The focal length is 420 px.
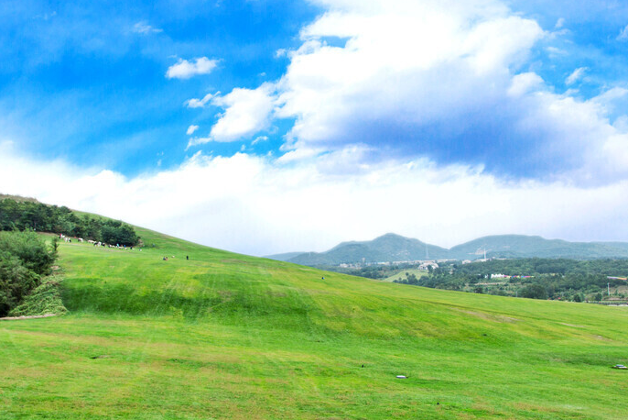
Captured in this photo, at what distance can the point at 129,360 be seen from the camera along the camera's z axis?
2751 cm

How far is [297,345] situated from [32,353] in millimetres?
20847

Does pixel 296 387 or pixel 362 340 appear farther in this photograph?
pixel 362 340

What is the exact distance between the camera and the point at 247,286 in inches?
2410

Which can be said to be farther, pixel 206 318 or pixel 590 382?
pixel 206 318

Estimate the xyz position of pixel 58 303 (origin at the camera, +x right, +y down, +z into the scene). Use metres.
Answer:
(-29.71, 11.20, 48.69)

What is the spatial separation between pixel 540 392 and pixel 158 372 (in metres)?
23.8

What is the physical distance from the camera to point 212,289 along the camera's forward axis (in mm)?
57981

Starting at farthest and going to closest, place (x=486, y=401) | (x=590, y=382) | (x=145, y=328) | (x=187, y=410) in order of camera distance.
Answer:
1. (x=145, y=328)
2. (x=590, y=382)
3. (x=486, y=401)
4. (x=187, y=410)

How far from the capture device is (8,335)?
30258mm

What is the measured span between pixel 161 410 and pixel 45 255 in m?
55.0

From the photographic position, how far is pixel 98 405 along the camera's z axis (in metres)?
17.8

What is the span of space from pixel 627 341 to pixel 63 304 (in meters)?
67.0

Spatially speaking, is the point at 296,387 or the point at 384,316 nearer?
the point at 296,387

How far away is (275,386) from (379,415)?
23.5 feet

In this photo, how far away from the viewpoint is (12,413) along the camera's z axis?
52.2 ft

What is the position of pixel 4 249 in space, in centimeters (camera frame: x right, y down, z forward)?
(-4374, 599, 5992)

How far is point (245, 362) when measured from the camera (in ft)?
97.1

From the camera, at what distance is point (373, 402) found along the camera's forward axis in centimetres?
2152

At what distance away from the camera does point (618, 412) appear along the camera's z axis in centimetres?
2127

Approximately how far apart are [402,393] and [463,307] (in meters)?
44.4

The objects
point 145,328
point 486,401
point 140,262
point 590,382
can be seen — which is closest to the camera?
point 486,401

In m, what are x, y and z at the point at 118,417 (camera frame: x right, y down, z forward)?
(-7.96, 8.55, 16.69)
